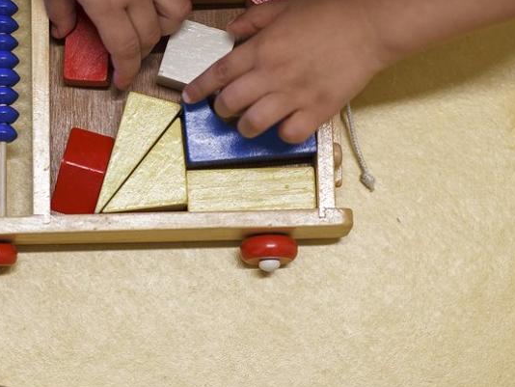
the yellow triangular block at pixel 135,139 / the white wooden block at pixel 192,52 larger: The yellow triangular block.
real length of the blue wooden block at pixel 230,144: 7.0 cm.
the yellow triangular block at pixel 135,139 camera range: 85.0 cm.
